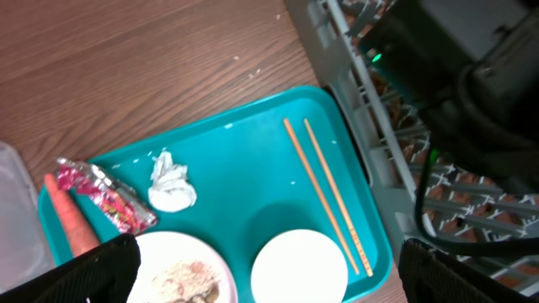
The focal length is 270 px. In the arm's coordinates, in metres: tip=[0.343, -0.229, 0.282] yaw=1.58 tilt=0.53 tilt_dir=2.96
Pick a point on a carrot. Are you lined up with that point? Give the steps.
Carrot: at (82, 240)
Spot straight below the gripper: (246, 190)
Offset right in the image ≈ -0.198 m
Offset up in the image ≈ -0.060 m
Image right, in the arm's axes = (cos(yaw), sin(yaw)) = (cos(1.58), sin(1.58)) = (-0.009, 1.000)
Image up, in the arm's axes = (-sin(yaw), cos(yaw)) = (-1.000, -0.009)
Move = offset right * image right + offset up * image up = -0.198 * (-0.009, 1.000) + (-0.060) * (-1.000, -0.009) = (0.062, -0.197) m
New position = tip + move = (0.343, -0.229) + (0.062, -0.197) = (0.405, -0.426) m
Length of the move = sqrt(0.062^2 + (-0.197)^2) = 0.207 m
Lined up (within 0.02 m)? 0.207 >= 0.02, so no
